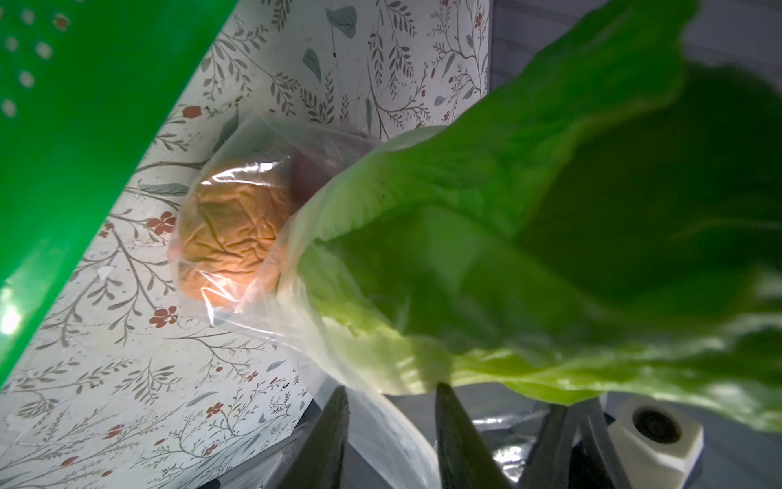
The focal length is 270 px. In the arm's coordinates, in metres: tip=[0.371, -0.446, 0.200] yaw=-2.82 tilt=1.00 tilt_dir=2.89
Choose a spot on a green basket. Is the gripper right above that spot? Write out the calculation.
Green basket: pixel (99, 62)
Where the gripper would land: (142, 180)
Gap right in the image: about 0.004 m
Gap up in the image: about 0.078 m
Image right, in the arm's axes = (cos(yaw), sin(yaw)) = (cos(-2.82), sin(-2.82)) = (-0.949, -0.316)
Image up, in the arm's axes = (-sin(yaw), cos(yaw)) = (0.316, -0.949)
Move = gap right * image right + gap up * image up = 0.004 * (-0.949, -0.316) + 0.078 * (0.316, -0.949) = (0.021, -0.075) m
Goal = tip + move = (0.371, -0.446) + (0.021, -0.075) = (0.392, -0.521) m
Distance to move = sqrt(0.021^2 + (-0.075)^2) = 0.078 m
Lined up (within 0.02 m)? 0.078 >= 0.02, so no
